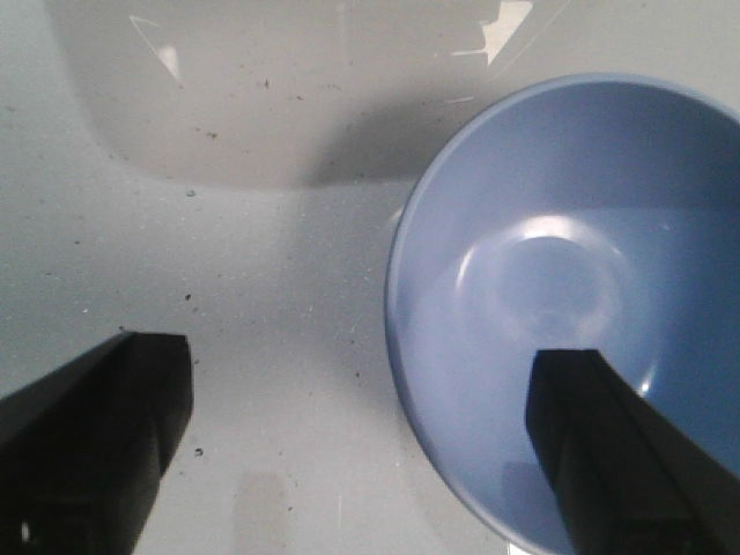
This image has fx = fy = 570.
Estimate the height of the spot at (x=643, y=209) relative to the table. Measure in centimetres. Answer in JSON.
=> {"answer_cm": 1.5}
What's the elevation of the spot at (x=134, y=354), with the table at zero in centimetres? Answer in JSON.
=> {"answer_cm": 10.7}
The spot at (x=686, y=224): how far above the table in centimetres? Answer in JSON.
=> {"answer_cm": 2.3}
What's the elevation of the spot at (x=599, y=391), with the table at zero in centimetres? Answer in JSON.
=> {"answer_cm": 11.7}
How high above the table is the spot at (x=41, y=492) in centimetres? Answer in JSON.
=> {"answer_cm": 13.4}
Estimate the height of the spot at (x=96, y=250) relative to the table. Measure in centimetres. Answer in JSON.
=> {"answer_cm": 0.0}
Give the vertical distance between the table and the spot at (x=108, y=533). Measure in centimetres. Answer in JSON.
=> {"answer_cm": 13.0}
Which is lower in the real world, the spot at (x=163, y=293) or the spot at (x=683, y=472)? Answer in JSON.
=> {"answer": "spot at (x=163, y=293)"}
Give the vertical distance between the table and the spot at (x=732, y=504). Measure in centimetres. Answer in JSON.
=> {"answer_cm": 13.8}
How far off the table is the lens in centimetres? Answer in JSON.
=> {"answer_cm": 20.7}
